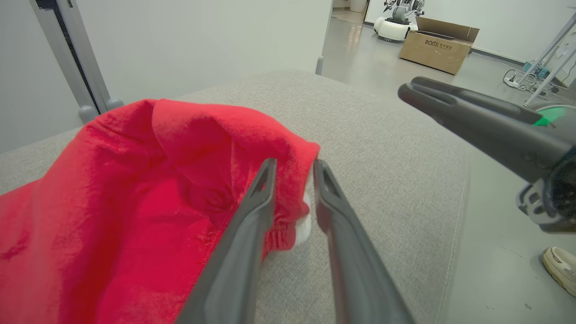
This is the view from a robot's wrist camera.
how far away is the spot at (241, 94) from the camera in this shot About 429 mm from the camera.
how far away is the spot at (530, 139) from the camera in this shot About 96 mm from the camera.
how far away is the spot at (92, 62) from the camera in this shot About 540 mm from the camera.
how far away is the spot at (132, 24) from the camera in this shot About 561 mm from the camera.
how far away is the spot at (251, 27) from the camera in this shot About 844 mm from the camera.
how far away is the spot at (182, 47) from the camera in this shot About 689 mm from the camera.
